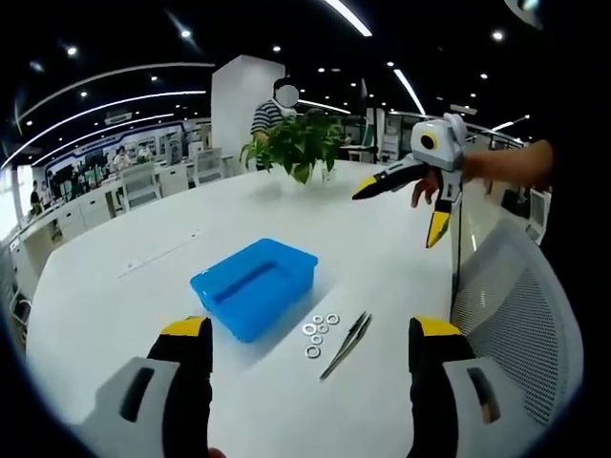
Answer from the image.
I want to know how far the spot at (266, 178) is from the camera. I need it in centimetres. ~110.0 centimetres.
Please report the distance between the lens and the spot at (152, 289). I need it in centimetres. ~28.6 centimetres.
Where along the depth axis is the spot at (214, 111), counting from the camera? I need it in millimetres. ~3007 millimetres.
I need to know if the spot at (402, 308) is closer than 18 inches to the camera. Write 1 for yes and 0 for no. 1
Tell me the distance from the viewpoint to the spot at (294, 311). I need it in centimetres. ~27.9 centimetres.
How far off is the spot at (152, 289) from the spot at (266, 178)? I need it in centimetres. ~91.0 centimetres.
